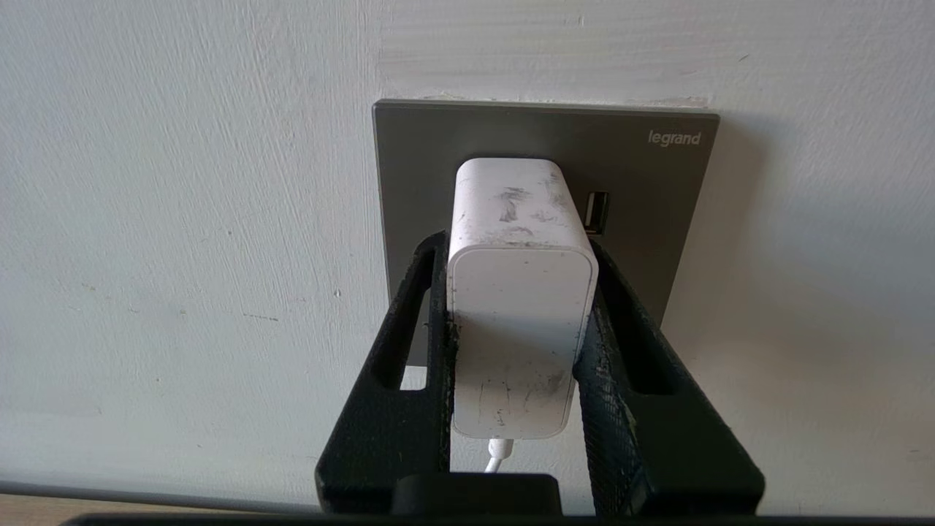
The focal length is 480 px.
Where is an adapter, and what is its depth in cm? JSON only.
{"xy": [520, 292], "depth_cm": 9.7}
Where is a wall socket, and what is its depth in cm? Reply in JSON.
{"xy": [438, 145], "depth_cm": 13.1}
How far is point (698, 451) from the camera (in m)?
0.07
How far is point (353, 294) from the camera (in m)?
0.17
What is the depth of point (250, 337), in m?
0.18
